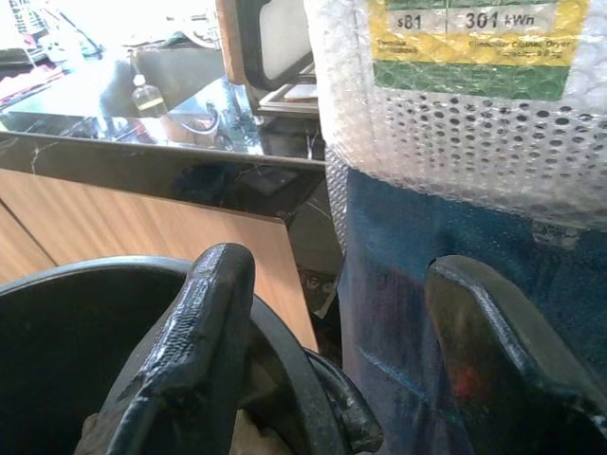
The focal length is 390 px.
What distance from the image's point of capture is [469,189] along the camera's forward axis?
211mm

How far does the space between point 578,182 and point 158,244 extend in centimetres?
69.5

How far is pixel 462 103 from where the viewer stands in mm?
177

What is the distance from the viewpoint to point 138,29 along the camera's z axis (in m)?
1.08

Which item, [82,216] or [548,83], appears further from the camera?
[82,216]

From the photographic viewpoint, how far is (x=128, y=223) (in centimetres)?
75.4

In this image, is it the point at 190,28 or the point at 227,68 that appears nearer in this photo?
the point at 227,68

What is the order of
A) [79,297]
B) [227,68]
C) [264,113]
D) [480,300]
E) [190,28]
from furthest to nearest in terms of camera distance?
[190,28], [264,113], [227,68], [79,297], [480,300]

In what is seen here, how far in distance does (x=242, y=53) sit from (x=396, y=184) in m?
0.21

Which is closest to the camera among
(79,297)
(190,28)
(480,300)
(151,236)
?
(480,300)

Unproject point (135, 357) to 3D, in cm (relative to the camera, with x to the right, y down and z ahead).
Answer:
(-2.8, 2.1, 6.2)

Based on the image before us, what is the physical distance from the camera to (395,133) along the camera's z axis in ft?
0.68

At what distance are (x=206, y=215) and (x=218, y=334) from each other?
54.0cm

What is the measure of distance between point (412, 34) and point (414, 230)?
0.13 m

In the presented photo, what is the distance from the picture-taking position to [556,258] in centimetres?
21.6

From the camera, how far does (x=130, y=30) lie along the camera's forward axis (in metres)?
1.09

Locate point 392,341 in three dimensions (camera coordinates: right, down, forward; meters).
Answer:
(0.080, 0.103, 0.354)

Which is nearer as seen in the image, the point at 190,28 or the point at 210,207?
the point at 210,207

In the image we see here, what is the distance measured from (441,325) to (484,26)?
4.86 inches

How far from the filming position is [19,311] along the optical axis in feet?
0.77

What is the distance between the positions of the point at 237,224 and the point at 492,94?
43.3 centimetres

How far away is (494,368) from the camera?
0.223 ft

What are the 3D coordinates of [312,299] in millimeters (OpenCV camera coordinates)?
(11, 106, 588)
